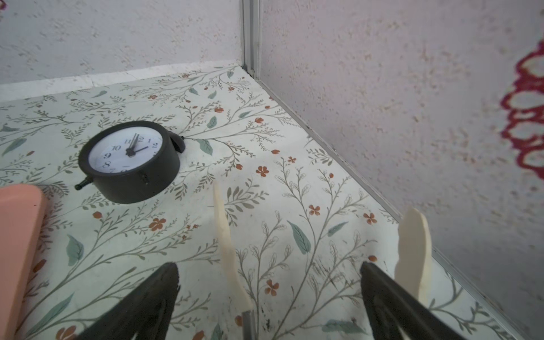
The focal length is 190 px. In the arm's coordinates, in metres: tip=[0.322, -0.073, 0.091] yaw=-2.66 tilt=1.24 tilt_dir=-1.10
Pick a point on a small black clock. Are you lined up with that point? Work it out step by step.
Small black clock: at (129, 159)
Where the gripper would land if it went straight down: (265, 308)
Gap right in the image ~ -0.152 m
Gap up in the image ~ 0.122 m
Image right, in the arm's axes = (cos(yaw), sin(yaw)) = (cos(-2.66), sin(-2.66)) = (-0.886, -0.463)
Image up, in the arm's axes = (-sin(yaw), cos(yaw)) = (0.463, -0.886)
Move = gap right * image right + gap up * image up = -0.152 * (-0.886, -0.463) + 0.122 * (0.463, -0.886) = (0.191, -0.038) m
Target = tip + move = (0.322, -0.073) + (0.191, -0.038) = (0.513, -0.111) m
Distance to move = sqrt(0.191**2 + (-0.038)**2) = 0.195 m
Lined up (within 0.02 m)? 0.195 >= 0.02, so no
